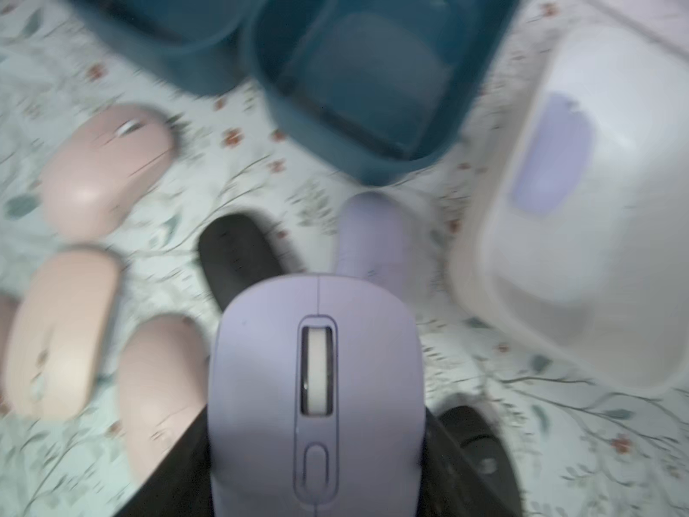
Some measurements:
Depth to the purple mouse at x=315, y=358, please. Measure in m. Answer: Roughly 0.070 m.
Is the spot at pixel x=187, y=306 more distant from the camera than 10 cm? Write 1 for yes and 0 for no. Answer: 1
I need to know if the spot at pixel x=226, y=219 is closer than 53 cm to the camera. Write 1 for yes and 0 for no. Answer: 1
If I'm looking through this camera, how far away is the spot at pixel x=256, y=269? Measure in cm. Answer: The depth is 20.9 cm.
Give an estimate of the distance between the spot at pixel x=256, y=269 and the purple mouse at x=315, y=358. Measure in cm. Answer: ~15.2 cm
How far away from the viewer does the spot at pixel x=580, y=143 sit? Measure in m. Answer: Roughly 0.283 m.
